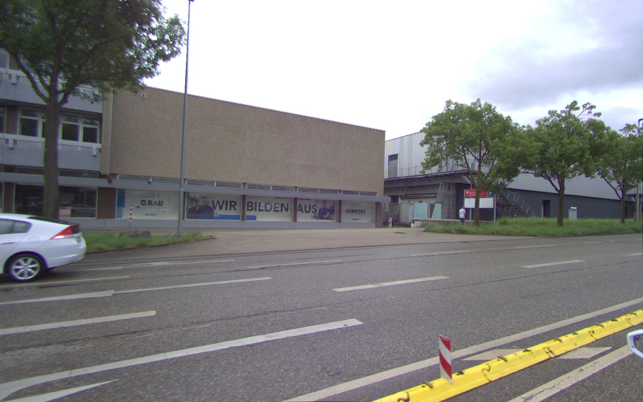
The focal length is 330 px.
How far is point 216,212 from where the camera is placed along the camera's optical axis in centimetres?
2828

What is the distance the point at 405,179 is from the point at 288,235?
102 feet

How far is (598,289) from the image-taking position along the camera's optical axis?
19.7ft

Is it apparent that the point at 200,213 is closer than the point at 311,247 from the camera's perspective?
No

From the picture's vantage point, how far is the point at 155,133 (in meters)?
25.3

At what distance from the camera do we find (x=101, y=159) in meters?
22.6

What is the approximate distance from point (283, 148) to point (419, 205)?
1674cm

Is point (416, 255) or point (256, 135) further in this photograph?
point (256, 135)

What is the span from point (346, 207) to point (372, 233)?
1653 cm

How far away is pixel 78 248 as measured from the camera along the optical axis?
756 cm

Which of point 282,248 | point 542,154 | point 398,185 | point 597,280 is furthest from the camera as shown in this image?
point 398,185

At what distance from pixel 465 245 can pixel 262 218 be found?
1929cm

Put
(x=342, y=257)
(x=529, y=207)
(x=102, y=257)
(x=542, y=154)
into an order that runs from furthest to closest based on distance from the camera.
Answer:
(x=529, y=207), (x=542, y=154), (x=342, y=257), (x=102, y=257)

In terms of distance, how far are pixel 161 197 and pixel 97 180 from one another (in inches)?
190

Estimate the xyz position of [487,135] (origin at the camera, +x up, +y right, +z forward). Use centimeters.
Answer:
(405, 1013, 2043)

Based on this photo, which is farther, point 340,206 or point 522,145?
point 340,206

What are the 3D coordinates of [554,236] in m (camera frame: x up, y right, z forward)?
(-1.81, 13.25, 18.92)

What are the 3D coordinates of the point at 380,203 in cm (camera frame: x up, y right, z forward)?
(-3, 612, 3583)

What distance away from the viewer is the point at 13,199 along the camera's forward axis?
21.5 meters

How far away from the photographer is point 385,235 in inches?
693

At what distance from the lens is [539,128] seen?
86.5ft

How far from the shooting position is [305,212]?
32.4m

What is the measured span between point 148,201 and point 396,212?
31.6 m
